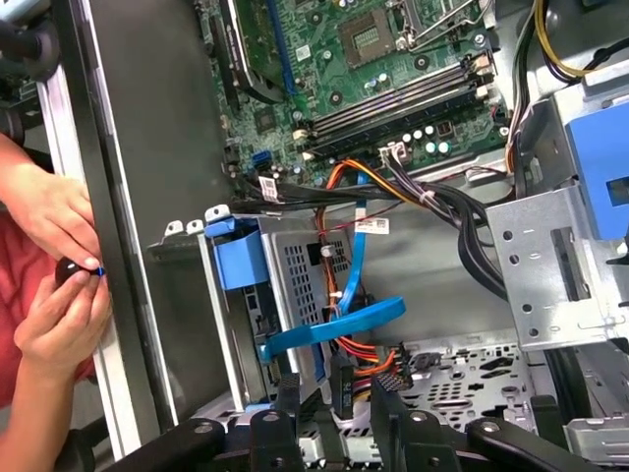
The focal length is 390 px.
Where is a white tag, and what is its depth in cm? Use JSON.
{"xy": [371, 225], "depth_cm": 28.5}
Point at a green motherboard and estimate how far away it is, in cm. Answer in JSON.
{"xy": [339, 63], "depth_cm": 33.7}
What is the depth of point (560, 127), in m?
0.155
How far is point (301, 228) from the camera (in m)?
0.273
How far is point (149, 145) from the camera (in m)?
0.279
